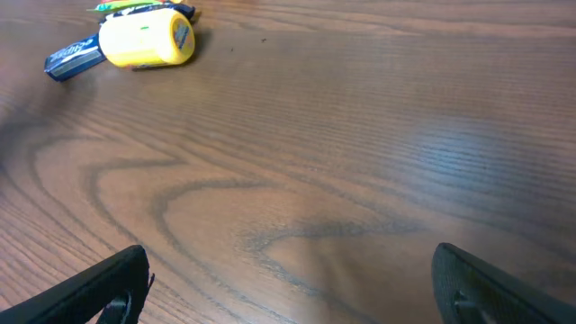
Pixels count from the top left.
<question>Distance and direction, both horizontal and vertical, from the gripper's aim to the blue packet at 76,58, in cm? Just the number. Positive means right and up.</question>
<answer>(-27.4, +3.7)</answer>
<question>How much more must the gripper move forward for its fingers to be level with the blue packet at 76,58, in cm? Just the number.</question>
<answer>32.5</answer>
